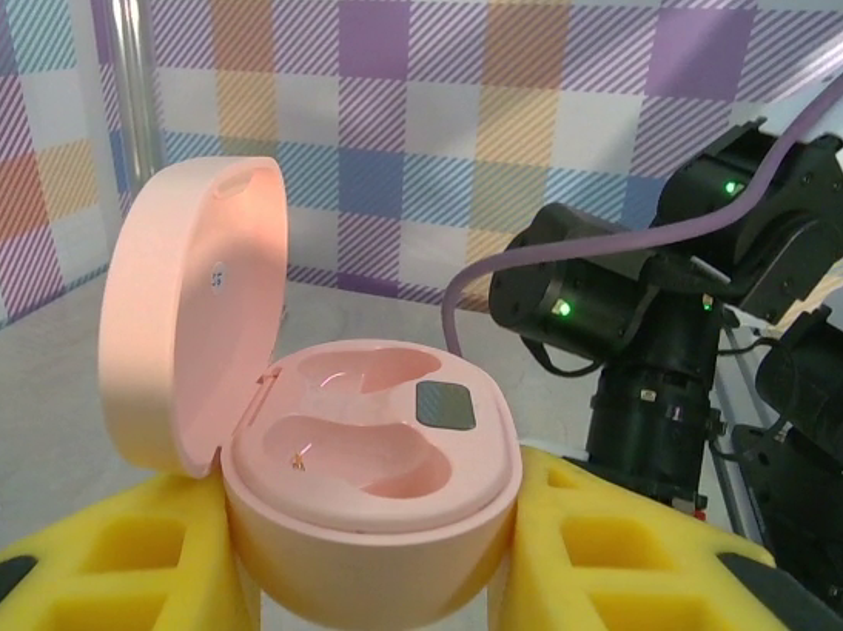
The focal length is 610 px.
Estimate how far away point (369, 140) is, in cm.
77.0
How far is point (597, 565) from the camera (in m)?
0.069
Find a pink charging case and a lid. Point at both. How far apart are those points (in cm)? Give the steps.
Pink charging case: at (372, 460), depth ≈ 7.7 cm
Lid: at (194, 293), depth ≈ 8.1 cm
Offset across the image ≈ 3.2 cm
Depth offset = 8.1 - 7.7 = 0.4 cm
Total distance = √(offset across the image² + depth offset²) = √(3.2² + 0.4²) = 3.2 cm
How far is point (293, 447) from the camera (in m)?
0.078
